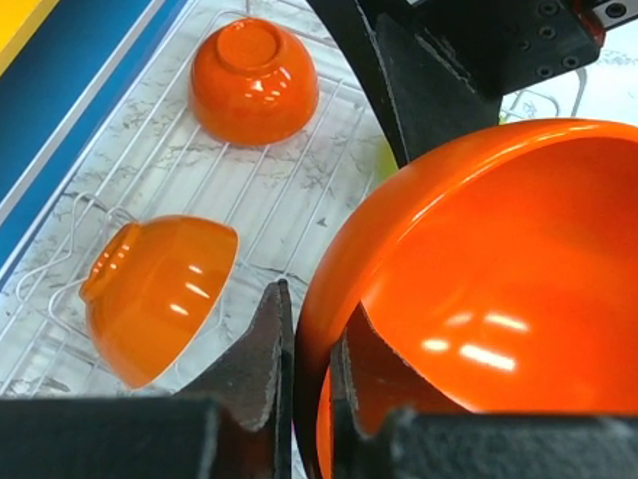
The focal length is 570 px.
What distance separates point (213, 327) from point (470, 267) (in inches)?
11.49

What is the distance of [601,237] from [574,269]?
0.54 inches

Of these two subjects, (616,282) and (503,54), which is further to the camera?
(503,54)

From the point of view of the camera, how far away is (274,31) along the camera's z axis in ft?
1.440

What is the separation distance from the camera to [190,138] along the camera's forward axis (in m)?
0.475

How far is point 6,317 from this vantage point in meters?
0.426

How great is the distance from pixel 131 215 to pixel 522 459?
0.460m

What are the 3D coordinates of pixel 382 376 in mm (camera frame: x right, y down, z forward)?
(9, 21, 86)

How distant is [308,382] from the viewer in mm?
86

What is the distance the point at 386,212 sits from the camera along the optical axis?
10.7 centimetres

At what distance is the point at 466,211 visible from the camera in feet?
0.518

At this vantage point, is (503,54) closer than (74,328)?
Yes

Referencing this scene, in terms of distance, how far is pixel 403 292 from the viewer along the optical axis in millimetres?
167

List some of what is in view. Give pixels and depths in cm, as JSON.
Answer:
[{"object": "orange bowl", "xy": [532, 296], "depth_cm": 17.5}]

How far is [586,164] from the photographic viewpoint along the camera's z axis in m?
0.140

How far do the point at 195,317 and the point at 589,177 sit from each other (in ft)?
0.761

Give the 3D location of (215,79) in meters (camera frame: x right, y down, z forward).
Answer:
(-0.079, -0.122, 0.429)

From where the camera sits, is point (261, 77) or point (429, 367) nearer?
point (429, 367)
